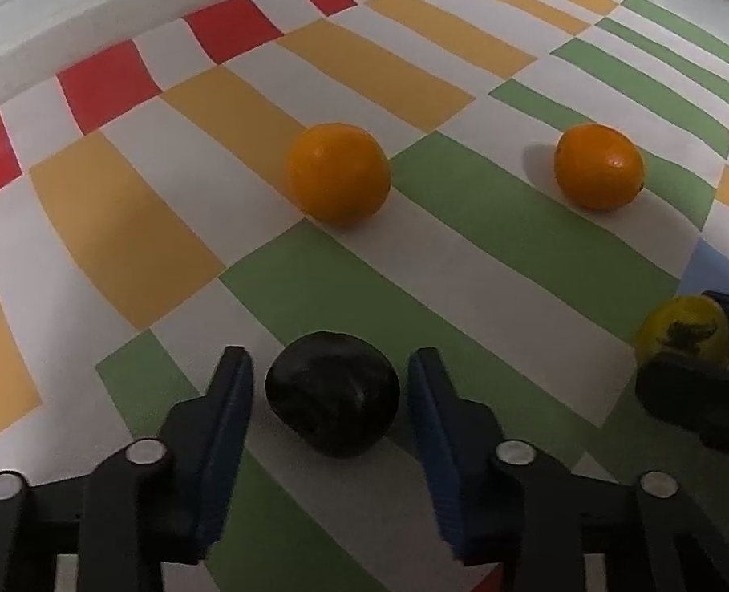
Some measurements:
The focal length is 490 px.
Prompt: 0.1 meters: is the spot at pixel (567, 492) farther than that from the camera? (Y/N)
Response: N

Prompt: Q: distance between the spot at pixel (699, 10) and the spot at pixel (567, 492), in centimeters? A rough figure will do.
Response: 48 centimeters

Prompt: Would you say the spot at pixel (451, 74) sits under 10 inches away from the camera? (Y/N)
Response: Y

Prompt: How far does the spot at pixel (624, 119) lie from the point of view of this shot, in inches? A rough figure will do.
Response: 8 inches

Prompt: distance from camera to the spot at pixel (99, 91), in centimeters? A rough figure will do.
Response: 19 centimeters

